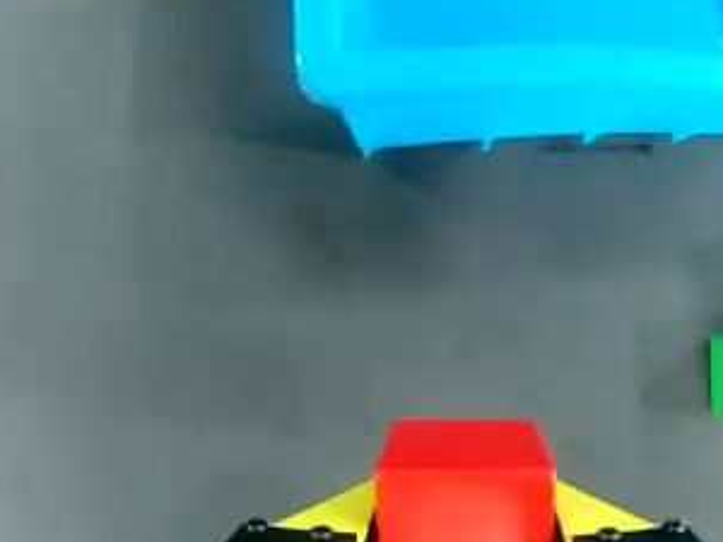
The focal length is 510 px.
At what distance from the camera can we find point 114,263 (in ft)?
0.53

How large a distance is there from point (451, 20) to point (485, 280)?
0.287 feet

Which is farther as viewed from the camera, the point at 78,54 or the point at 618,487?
the point at 78,54

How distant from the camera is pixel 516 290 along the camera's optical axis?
15.1 centimetres

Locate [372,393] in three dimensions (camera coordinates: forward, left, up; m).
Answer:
(0.155, -0.003, -0.038)

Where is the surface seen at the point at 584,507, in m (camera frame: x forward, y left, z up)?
(0.080, -0.040, -0.044)

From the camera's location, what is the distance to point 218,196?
0.16 m

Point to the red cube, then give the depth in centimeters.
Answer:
(461,514), 8.2 centimeters

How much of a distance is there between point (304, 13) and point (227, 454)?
0.435ft

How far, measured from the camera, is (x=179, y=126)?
6.47 inches

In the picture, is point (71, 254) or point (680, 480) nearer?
point (680, 480)

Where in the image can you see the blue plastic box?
[635,104]

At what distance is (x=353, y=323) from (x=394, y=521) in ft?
0.26

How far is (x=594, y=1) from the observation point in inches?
5.82

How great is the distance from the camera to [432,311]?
154 millimetres

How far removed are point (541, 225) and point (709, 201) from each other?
65mm

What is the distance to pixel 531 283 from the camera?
15.1cm

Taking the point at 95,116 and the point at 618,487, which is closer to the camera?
the point at 618,487

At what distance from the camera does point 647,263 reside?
147 millimetres
